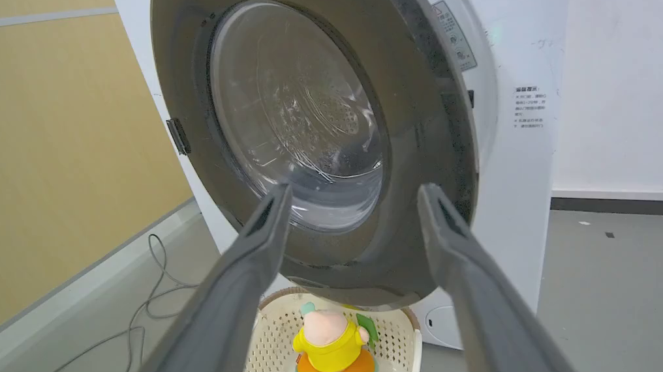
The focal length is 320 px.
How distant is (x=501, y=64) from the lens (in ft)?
1.052

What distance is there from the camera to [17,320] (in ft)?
2.815

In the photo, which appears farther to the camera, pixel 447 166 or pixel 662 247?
pixel 662 247

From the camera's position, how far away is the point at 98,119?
990 mm

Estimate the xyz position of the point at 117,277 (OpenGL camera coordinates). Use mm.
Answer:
(-699, -300, -1076)

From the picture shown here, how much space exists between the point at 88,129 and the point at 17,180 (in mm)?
222

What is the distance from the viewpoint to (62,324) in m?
0.924

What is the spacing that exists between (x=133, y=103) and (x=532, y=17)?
3.825 feet

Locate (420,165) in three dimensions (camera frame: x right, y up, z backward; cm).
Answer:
(7.5, 1.7, -26.3)

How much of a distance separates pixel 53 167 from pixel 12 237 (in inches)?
8.06

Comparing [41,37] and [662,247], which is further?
[41,37]

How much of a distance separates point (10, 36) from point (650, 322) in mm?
1570

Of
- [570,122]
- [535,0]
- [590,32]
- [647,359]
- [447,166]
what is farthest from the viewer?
[570,122]

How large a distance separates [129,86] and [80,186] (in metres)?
0.351

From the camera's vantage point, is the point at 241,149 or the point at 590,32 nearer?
the point at 241,149

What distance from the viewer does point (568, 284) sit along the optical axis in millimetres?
665

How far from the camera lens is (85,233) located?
38.94 inches

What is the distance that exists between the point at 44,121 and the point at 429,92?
3.531 feet

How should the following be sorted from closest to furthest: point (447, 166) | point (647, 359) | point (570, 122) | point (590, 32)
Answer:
point (447, 166) → point (647, 359) → point (590, 32) → point (570, 122)

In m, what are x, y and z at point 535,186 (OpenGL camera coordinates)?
(0.245, -0.001, -0.368)

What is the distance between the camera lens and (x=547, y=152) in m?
0.343

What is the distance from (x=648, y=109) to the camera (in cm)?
66.6

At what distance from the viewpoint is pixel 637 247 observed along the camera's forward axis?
0.699 meters
